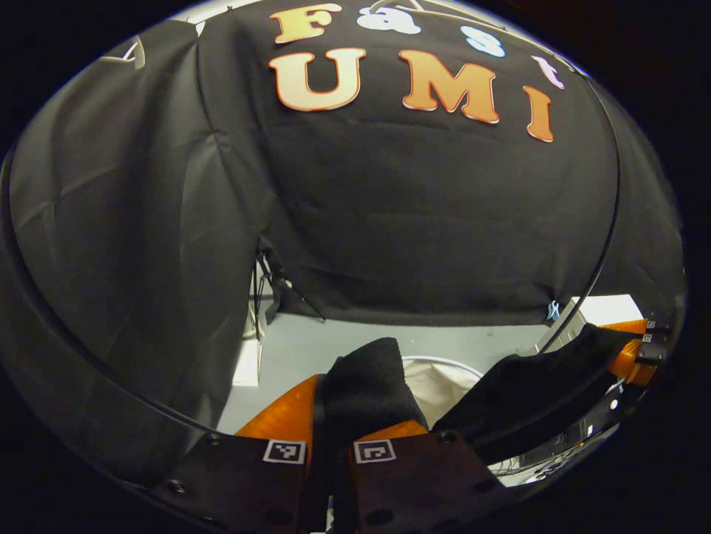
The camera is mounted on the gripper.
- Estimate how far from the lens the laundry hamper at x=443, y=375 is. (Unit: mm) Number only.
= 501
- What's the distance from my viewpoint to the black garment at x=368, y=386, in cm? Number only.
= 11.7
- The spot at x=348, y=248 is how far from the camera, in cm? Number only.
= 95.5
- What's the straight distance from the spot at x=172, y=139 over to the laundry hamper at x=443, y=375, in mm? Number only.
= 1121
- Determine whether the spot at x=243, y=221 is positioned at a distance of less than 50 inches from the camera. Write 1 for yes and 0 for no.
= 1
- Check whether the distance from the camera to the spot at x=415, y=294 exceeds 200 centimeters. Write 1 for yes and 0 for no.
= 0
